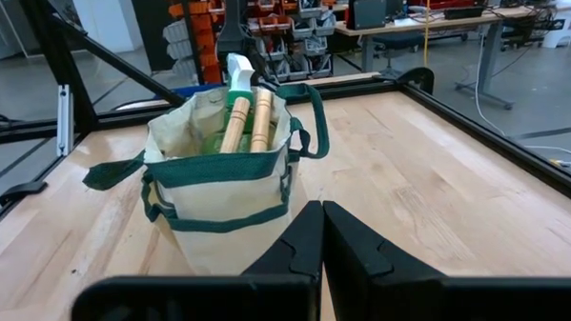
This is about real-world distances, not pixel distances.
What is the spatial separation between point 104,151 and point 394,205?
53.1 cm

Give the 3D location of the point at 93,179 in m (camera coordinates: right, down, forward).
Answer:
(-0.149, 0.015, 0.240)

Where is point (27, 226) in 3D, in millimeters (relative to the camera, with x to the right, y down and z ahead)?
(-342, 87, 408)

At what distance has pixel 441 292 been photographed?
0.111 ft

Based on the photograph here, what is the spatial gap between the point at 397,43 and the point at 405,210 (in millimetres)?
2847

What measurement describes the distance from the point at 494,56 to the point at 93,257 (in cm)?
326.1

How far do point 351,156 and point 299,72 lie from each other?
1.937 m

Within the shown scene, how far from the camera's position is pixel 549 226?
0.325 metres

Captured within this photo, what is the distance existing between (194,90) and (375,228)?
2.325m

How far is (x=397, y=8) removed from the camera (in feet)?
7.856

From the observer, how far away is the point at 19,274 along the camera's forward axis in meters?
0.335

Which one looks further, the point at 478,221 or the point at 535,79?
the point at 535,79

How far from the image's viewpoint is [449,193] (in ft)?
1.273

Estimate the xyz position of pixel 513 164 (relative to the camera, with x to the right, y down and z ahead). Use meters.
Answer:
(0.324, 0.005, 0.430)

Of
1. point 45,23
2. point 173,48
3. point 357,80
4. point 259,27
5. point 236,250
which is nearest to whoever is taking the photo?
point 236,250

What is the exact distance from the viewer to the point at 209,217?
0.226 metres

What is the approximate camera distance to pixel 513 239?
1.032 ft

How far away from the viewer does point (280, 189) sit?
23.5cm

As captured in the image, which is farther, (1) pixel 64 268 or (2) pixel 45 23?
(2) pixel 45 23

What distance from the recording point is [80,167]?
54.4cm

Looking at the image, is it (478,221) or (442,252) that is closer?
(442,252)

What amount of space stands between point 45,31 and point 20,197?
322 mm

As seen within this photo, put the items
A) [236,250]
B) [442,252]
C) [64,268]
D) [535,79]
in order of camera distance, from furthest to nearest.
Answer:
[535,79] → [64,268] → [442,252] → [236,250]
